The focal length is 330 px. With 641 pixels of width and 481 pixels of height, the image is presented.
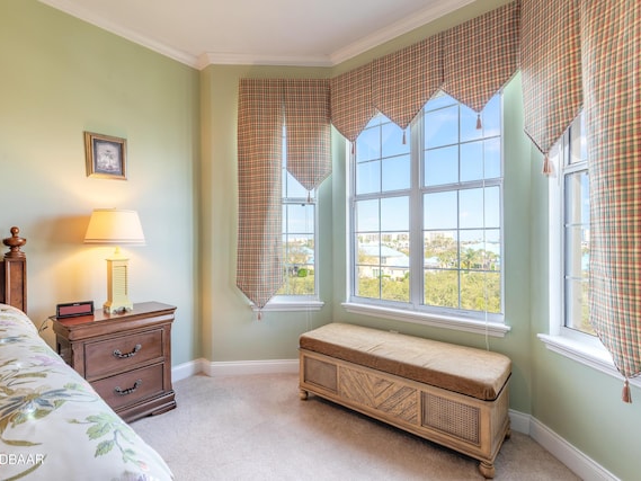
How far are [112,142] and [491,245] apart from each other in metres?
2.97

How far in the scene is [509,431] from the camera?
2.13 metres

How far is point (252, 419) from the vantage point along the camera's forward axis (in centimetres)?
229

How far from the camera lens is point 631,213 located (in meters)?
1.37

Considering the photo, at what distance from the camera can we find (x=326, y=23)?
8.57 feet

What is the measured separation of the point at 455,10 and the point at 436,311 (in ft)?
7.26

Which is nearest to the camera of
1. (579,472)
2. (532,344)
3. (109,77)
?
(579,472)

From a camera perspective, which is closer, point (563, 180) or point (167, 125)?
point (563, 180)

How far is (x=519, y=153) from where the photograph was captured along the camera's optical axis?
7.19ft

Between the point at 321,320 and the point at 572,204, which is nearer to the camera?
the point at 572,204

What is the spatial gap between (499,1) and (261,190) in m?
2.21

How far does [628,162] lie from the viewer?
4.51 ft

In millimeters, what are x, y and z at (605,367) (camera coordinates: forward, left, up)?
(1647, -1403, -627)

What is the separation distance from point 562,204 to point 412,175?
41.5 inches

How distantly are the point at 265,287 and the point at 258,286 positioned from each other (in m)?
0.06

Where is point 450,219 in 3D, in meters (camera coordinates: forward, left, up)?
(2.56, -1.00, 0.16)

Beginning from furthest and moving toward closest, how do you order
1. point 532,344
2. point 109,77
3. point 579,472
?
point 109,77 > point 532,344 > point 579,472

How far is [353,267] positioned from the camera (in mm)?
3128

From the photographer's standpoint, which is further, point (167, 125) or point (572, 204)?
point (167, 125)

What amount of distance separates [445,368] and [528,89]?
1.74 meters

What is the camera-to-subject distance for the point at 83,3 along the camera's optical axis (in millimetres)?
2341

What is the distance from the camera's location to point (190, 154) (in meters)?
3.09

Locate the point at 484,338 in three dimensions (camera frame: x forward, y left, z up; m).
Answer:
(2.32, -1.15, -0.68)
